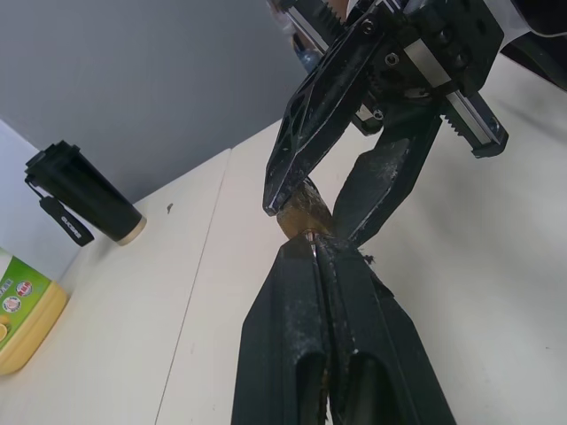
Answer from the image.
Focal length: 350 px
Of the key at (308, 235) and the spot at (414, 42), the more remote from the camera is the spot at (414, 42).
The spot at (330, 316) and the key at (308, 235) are 0.031 meters apart.
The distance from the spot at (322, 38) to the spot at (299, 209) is 0.091 meters.
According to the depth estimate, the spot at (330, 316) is 0.067 meters from the camera.
